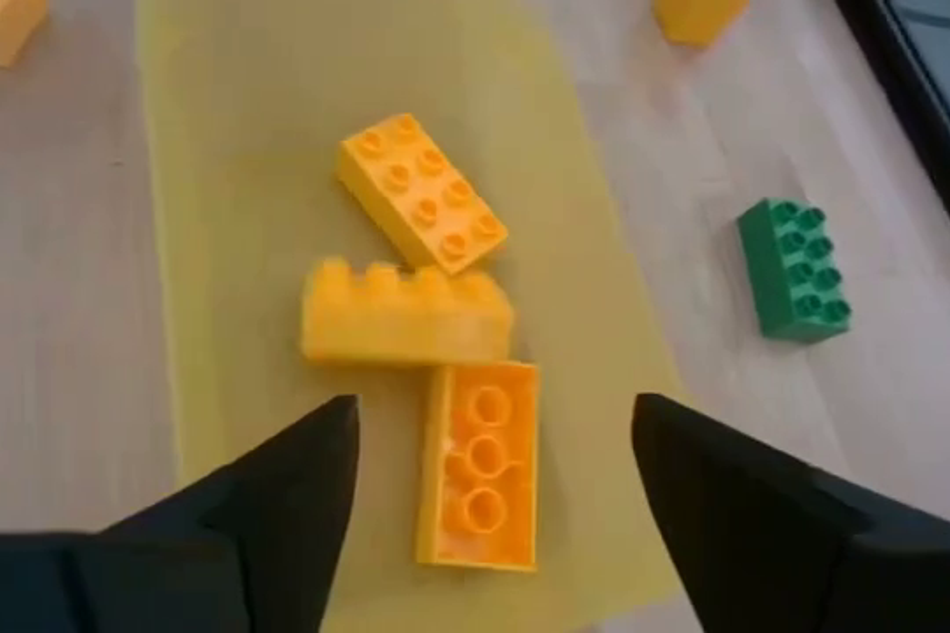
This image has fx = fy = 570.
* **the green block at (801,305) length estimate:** 6.6 cm
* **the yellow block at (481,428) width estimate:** 3.4 cm
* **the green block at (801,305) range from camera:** 23.8 cm
